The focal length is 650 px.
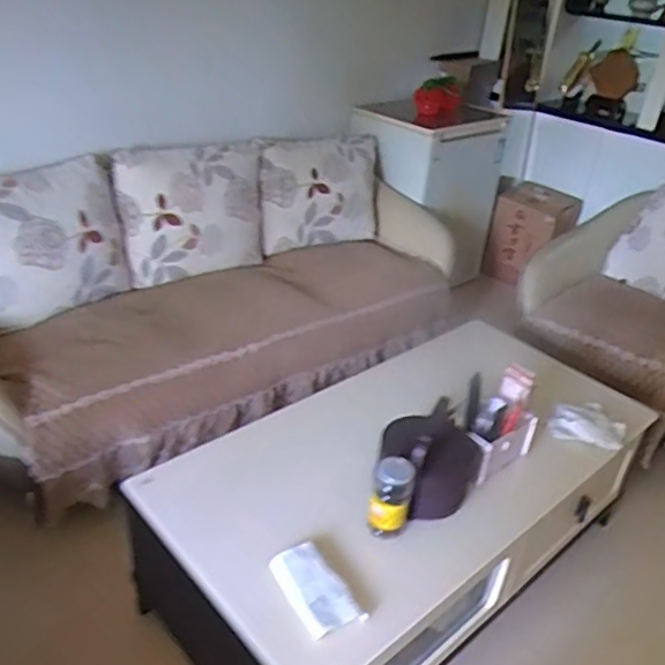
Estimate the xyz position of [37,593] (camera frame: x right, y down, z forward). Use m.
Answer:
(-0.861, 0.763, 1.905)

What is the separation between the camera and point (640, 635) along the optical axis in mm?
1865

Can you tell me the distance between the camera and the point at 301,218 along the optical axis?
2.59m

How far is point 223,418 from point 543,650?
110.9 centimetres

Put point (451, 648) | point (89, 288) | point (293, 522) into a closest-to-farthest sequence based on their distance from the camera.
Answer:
point (451, 648)
point (293, 522)
point (89, 288)

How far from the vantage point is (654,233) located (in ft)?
8.13

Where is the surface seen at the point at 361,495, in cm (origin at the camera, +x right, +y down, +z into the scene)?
(8.2, 45.7, 182.5)

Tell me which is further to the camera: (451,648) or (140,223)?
(140,223)

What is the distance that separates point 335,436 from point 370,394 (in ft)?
0.51

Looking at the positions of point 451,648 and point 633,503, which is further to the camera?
point 633,503

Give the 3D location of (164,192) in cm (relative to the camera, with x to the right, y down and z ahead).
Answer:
(-61.0, -51.0, 237.1)

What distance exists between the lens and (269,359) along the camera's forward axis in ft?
6.91

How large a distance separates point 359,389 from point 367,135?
1.37m

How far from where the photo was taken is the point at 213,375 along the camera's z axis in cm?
198.1

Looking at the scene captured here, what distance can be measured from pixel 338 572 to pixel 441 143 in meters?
2.02

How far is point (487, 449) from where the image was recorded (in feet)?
4.95

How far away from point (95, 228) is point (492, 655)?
1665 mm

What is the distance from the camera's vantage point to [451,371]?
77.50 inches

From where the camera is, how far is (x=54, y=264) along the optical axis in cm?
198.9

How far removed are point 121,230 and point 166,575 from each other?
112.2 cm

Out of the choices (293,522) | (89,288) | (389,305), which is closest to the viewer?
(293,522)

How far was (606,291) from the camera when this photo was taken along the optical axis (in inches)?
92.56

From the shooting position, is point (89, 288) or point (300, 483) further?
point (89, 288)
